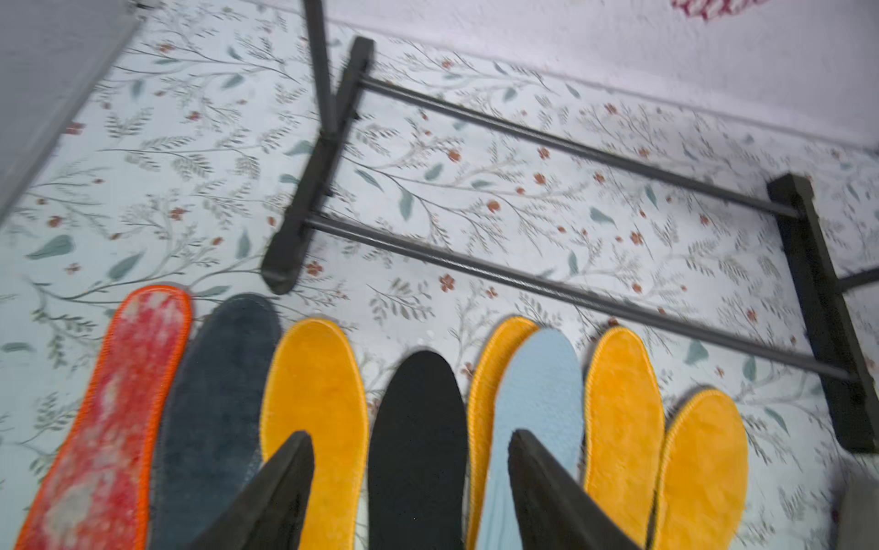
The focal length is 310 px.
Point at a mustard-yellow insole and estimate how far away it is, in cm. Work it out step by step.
Pixel: (312, 399)
Opposite edges: (259, 434), (367, 434)
Size in the image = 367 − 259 = 108 px
Actual size ≈ 7.8 cm
Distance = focal length × actual size ÷ size in the image = 310 × 7.8 ÷ 108 = 22.4 cm
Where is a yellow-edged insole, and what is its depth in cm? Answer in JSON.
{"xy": [514, 331], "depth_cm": 28.7}
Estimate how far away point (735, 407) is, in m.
0.286
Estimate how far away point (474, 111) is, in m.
0.378
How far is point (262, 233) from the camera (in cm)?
29.4
